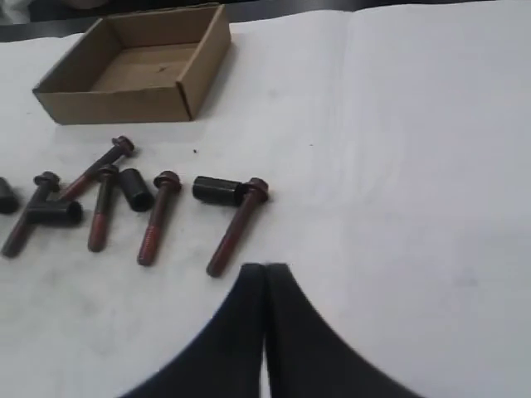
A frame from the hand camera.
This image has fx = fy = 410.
1. Whats the length of the short black cylindrical sleeve
(in cm)
Probably 3.7 centimeters.
2. Estimate the real-world distance between the white counter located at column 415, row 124 and the coppery-red steel bolt located at column 236, row 228. (in cm)
It comes to 16.3 centimeters.
3. Let me check the distance from the short black cylindrical sleeve located at column 216, row 189 to the open brown cardboard box located at column 109, row 104. (in cm)
It comes to 15.8 centimeters.
4. Tell me how wide the short black cylindrical sleeve is. (in cm)
About 1.7 centimeters, judging by the image.
